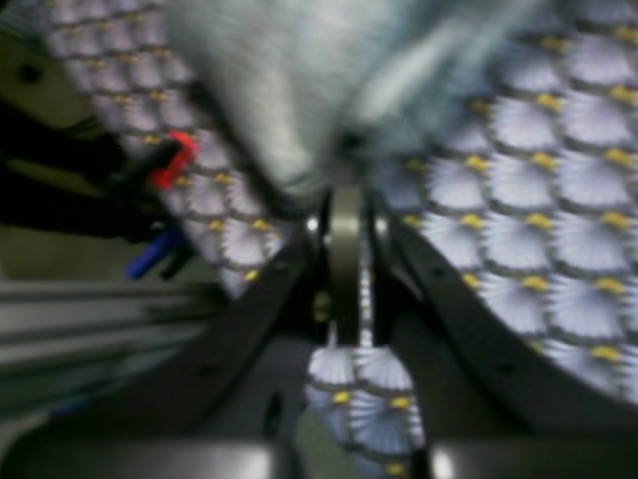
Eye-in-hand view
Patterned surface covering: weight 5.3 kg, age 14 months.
> Which one's nearer, the spot at pixel column 369, row 384 or the spot at pixel column 586, row 225?
The spot at pixel column 586, row 225
> Looking at this photo, what's the depth of the blurred grey T-shirt at pixel column 279, row 83?
19.8 cm
> What distance is the spot at pixel column 516, row 179 from the camera at?
16.2 cm
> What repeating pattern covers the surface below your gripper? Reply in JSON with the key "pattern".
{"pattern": "rows of pale scallop or shell shapes with yellow accents on a dark blue background"}
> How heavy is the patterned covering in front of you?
5.3 kg
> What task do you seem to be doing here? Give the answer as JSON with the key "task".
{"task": "handling a piece of cloth, perhaps to fold or move it"}
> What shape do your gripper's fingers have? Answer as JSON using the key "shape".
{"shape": "long and narrow, tapering toward the tips"}
> Is the spot at pixel column 340, row 127 out past 9 cm from the camera? Yes or no?
Yes
